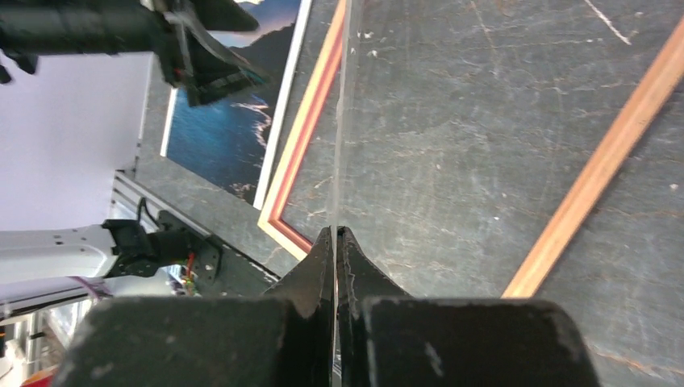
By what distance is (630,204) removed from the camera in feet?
0.95

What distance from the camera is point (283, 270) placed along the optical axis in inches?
20.14

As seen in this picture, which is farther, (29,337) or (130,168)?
(29,337)

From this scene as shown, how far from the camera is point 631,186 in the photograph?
28.7 centimetres

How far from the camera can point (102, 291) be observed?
81.6 cm

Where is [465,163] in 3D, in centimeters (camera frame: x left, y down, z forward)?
(-13.0, -3.3, 36.3)

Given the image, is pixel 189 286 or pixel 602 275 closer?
pixel 602 275

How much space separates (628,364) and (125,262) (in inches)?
24.08

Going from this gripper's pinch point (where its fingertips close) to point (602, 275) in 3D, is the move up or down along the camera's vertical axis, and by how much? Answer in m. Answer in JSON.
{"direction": "down", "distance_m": 0.053}

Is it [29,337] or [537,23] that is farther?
[29,337]

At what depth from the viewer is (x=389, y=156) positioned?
411 mm

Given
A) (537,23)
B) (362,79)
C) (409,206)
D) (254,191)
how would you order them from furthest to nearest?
(254,191), (362,79), (409,206), (537,23)

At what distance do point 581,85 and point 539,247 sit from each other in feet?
0.49

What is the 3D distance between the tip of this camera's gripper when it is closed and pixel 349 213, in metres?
0.29

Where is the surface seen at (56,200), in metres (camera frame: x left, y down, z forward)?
(0.599, 0.012, 0.730)

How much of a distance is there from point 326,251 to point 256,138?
0.45m

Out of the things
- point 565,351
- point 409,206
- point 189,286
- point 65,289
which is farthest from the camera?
point 65,289

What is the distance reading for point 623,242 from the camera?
0.29 m

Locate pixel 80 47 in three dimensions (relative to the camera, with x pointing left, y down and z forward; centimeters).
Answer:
(20.5, -11.6, 27.3)

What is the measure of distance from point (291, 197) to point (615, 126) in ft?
1.22

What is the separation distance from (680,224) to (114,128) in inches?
36.85

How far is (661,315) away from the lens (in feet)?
0.92

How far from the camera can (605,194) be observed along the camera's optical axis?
0.30m

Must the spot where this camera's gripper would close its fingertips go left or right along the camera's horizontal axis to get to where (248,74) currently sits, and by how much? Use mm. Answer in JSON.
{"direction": "left", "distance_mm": 85}

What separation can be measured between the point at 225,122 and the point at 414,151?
0.33 metres

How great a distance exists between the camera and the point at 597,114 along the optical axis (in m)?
0.30

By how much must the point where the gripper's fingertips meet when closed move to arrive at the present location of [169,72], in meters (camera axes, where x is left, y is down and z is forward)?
(0.148, -0.124, 0.154)
